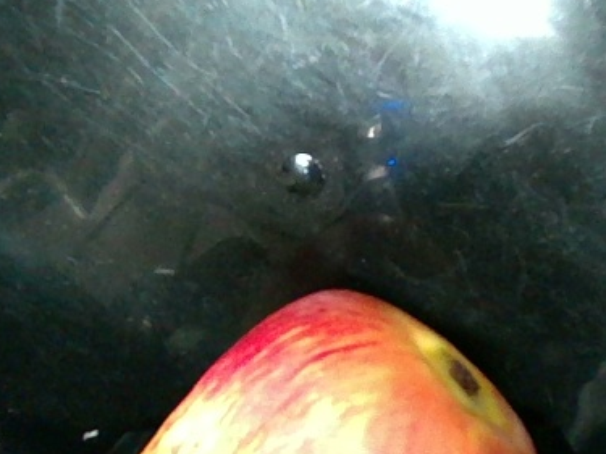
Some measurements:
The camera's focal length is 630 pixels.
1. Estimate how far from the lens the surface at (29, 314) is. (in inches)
The surface at (29, 314) appears at a camera distance of 6.2 in.
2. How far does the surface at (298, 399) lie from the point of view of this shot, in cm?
The distance from the camera to the surface at (298, 399) is 10.4 cm.
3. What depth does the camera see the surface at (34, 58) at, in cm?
The surface at (34, 58) sits 14.2 cm from the camera.
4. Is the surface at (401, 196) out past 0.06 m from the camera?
yes
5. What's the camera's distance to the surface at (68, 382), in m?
Looking through the camera, the surface at (68, 382) is about 0.161 m away.
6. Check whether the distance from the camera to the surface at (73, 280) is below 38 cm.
yes
